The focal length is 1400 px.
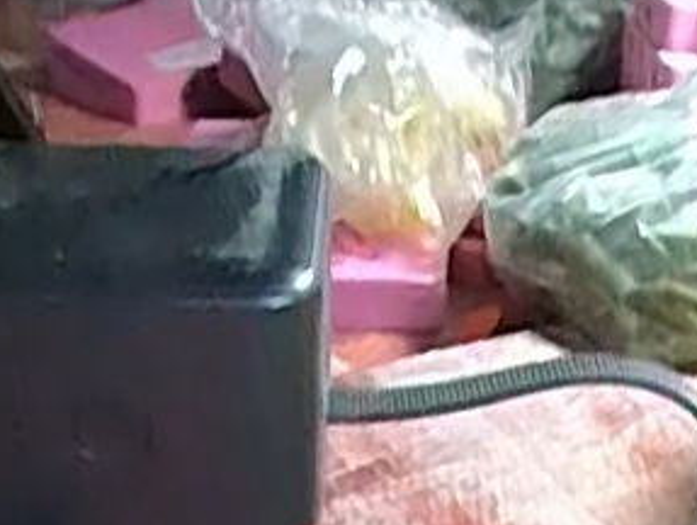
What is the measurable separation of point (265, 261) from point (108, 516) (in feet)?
0.154

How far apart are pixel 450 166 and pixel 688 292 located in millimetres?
80

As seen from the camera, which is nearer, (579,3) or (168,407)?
(168,407)

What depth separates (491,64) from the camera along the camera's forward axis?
1.461ft

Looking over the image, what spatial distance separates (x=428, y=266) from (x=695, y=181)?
94 mm

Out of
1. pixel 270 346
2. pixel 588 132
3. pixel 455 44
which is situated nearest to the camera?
pixel 270 346

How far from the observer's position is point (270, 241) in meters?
0.212

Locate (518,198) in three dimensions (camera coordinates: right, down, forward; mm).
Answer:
(48, -18, 396)

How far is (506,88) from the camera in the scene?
0.446 meters

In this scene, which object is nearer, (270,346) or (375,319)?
(270,346)

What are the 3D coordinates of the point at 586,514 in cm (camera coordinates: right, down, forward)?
(5.3, 5.6, 31.2)

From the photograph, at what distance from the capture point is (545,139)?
41.0 centimetres

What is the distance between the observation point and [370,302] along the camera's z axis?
41.8 cm

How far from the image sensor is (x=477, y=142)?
1.408 ft

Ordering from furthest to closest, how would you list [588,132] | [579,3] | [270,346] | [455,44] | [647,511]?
1. [579,3]
2. [455,44]
3. [588,132]
4. [647,511]
5. [270,346]

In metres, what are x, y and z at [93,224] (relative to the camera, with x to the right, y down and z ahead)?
(-0.039, -0.006, 0.215)

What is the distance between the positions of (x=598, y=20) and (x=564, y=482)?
279 millimetres

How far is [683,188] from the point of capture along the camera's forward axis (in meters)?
0.370

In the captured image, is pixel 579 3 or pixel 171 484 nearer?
pixel 171 484

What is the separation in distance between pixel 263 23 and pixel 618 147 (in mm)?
111

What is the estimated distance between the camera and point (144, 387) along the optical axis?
213mm

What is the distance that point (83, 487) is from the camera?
0.708ft

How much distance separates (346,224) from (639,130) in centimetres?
9.0
